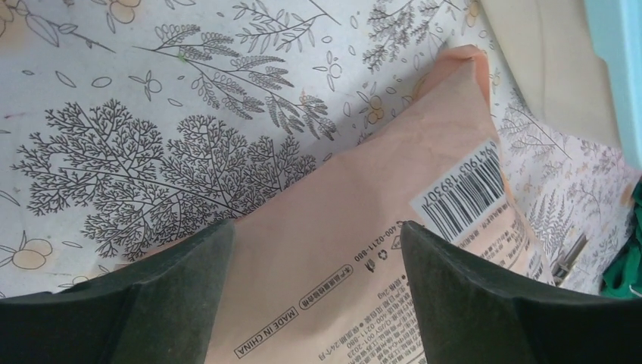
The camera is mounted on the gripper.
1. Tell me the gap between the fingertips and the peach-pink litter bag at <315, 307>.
1.4 inches from the fingertips.
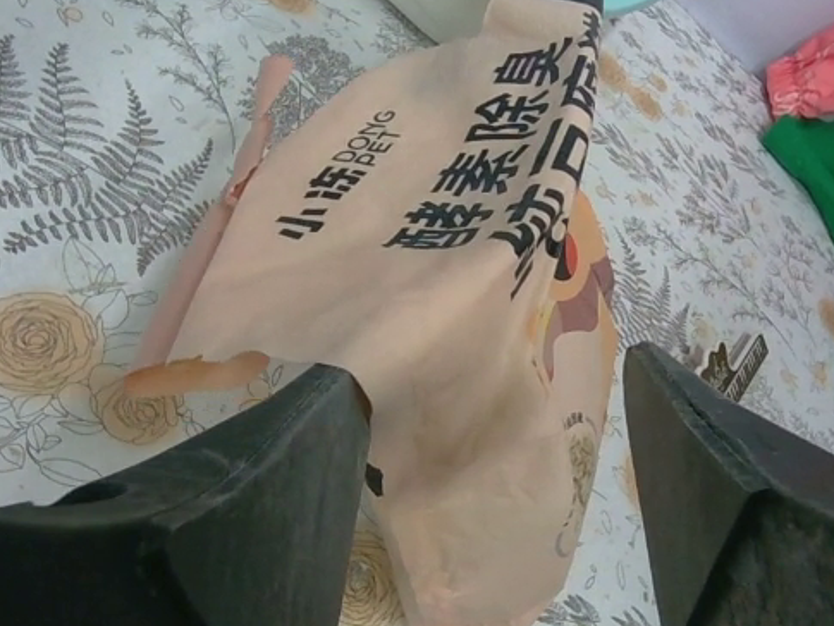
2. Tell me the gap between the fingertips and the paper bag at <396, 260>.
1.4 inches from the fingertips.
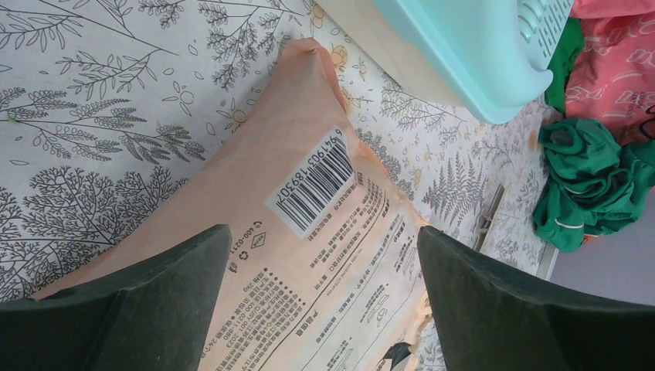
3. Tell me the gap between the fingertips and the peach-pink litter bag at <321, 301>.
2.9 inches from the fingertips.
